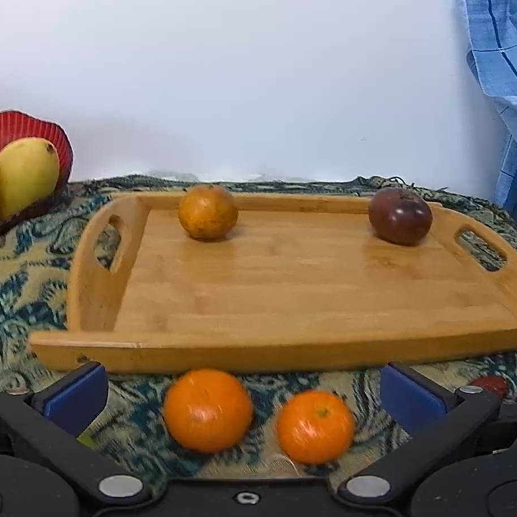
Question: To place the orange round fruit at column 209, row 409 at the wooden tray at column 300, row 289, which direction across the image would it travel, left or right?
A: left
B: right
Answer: B

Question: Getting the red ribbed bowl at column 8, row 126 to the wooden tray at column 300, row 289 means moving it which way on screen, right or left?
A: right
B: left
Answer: A

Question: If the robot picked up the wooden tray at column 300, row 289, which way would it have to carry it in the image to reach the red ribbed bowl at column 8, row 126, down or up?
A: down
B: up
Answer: B

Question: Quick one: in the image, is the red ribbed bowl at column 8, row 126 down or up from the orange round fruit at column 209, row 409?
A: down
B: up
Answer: B

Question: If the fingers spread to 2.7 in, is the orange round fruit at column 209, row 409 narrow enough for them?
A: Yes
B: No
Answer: A

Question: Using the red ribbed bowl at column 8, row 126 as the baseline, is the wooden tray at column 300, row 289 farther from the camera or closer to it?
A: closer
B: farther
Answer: A

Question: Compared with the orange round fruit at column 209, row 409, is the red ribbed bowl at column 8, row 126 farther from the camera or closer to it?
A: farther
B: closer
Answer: A

